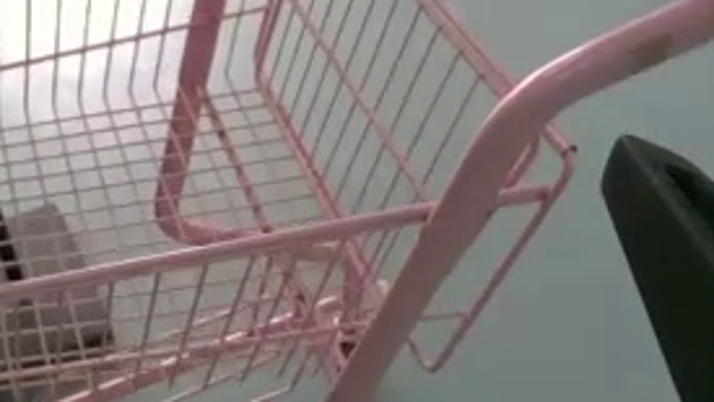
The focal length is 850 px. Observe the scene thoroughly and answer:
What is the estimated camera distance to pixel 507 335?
1.427m

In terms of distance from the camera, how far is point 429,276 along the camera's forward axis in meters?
0.502

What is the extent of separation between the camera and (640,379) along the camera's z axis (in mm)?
1404

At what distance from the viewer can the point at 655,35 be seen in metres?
0.451

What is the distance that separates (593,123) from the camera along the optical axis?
1.809 m

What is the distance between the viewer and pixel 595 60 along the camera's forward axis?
43.9cm

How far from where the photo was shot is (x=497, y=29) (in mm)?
2106

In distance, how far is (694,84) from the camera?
1974 millimetres
